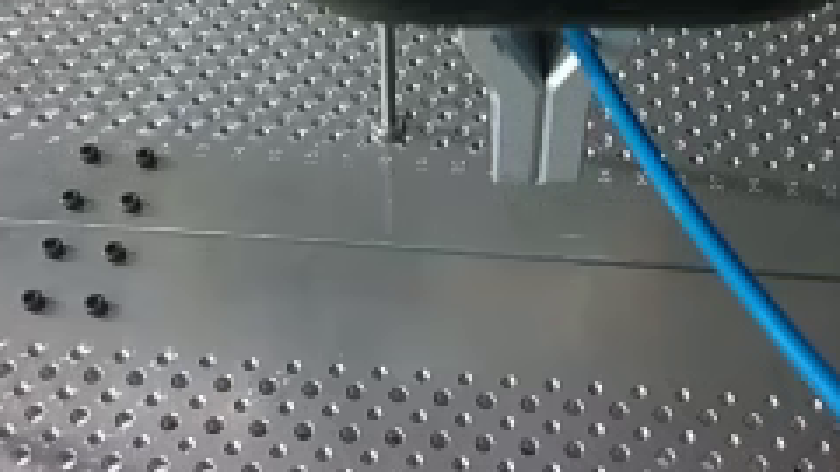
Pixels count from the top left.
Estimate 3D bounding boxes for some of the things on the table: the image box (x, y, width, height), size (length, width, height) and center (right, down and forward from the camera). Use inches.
- metal post: [378, 24, 24, 119], [0.6, 0.4, 2.8], [-0.6, -3.1, 22.1] in

